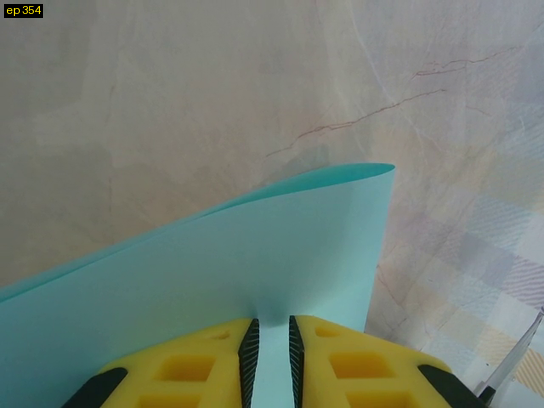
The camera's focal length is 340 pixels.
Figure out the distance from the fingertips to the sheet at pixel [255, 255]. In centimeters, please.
2.6 cm
